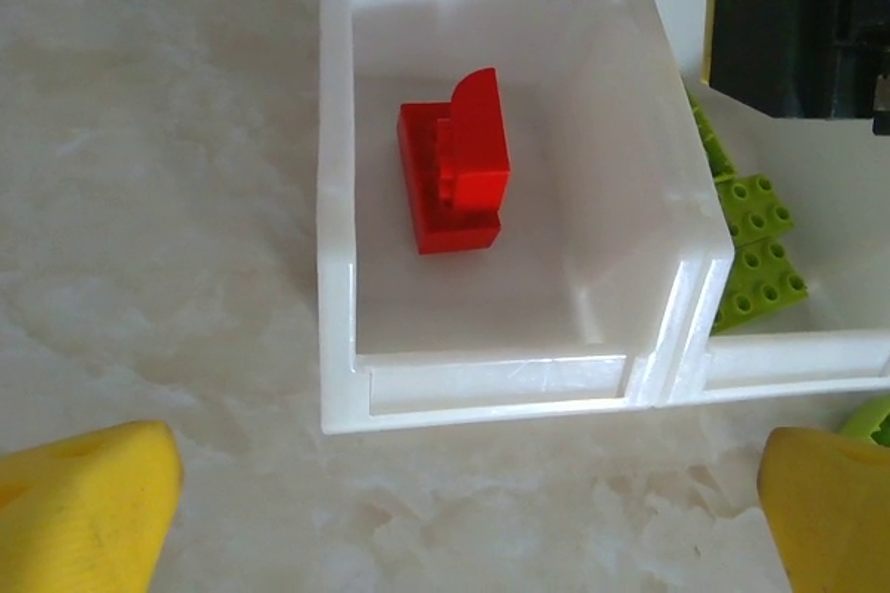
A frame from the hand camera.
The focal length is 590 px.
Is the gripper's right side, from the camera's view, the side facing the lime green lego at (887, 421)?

yes

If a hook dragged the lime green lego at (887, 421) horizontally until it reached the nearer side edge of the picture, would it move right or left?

right

